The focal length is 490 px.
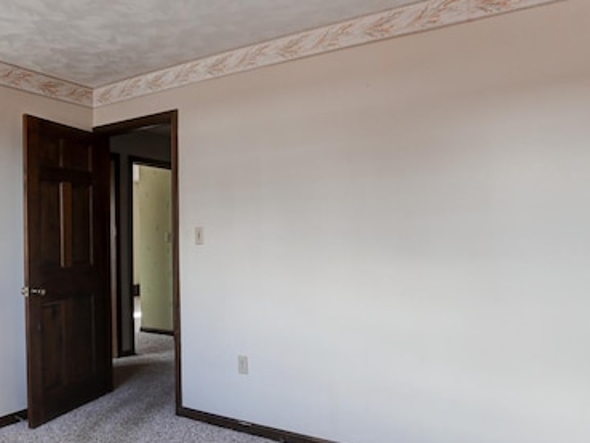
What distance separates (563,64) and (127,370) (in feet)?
13.1

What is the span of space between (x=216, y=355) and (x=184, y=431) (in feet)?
1.68

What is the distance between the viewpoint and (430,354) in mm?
2635

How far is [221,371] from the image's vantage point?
3.20 metres

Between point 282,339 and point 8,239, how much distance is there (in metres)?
1.97

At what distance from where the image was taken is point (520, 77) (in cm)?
250

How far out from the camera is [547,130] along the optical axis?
96.1 inches

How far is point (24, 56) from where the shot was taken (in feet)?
9.79

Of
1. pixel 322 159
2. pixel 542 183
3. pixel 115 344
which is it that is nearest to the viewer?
pixel 542 183

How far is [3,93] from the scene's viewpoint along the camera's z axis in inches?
124

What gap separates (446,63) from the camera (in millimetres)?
2653

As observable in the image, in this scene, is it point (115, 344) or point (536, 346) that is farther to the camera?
point (115, 344)

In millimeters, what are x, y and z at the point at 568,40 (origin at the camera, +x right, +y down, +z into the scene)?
(1195, -800, 2435)

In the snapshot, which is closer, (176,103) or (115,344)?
(176,103)

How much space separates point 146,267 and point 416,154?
449 centimetres

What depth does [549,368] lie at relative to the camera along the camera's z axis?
7.92ft

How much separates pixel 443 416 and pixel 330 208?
4.02 feet

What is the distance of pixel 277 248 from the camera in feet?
9.96

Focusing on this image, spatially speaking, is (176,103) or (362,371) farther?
(176,103)

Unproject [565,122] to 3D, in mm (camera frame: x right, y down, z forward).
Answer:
(1179, -435, 2415)

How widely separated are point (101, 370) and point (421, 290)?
249cm

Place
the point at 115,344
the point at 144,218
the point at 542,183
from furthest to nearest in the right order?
the point at 144,218 > the point at 115,344 > the point at 542,183

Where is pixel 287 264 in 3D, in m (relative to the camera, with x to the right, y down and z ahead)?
(-0.06, 0.26, 3.00)
